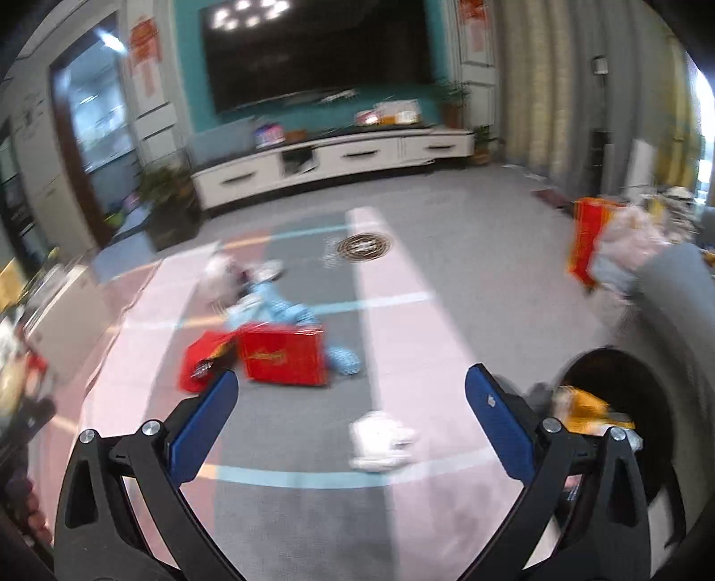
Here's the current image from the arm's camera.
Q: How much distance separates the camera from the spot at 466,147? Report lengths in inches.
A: approx. 72in
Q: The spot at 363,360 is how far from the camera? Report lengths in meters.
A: approx. 0.28m
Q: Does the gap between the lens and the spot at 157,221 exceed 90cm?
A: yes
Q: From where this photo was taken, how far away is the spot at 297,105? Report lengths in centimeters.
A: approx. 163cm
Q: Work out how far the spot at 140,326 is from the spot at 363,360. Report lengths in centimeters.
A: approx. 37cm
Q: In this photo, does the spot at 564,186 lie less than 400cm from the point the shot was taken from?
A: yes
